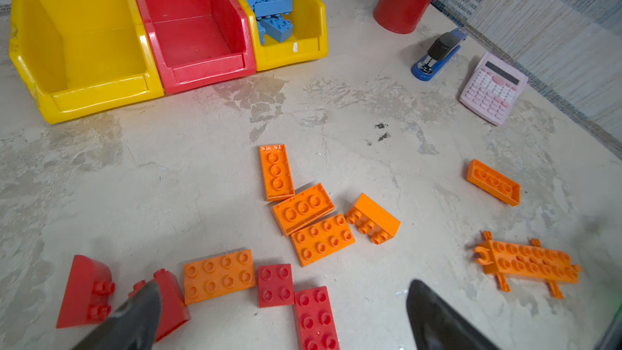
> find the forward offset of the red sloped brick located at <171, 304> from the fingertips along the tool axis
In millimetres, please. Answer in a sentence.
The remaining forward travel before the fingers are even with the red sloped brick located at <171, 304> is 66mm.
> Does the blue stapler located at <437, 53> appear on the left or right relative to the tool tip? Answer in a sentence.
Aligning the TCP with the blue stapler located at <437, 53> requires a shift to the right.
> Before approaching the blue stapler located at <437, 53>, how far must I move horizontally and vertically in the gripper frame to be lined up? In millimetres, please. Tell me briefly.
Shift 253mm right and 33mm up.
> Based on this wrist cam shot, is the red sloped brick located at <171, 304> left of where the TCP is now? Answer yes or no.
Yes.
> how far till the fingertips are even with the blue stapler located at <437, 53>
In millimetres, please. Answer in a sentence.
The approach-axis offset between the TCP and the blue stapler located at <437, 53> is 357mm.
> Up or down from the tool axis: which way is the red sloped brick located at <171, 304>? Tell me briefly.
Move down.
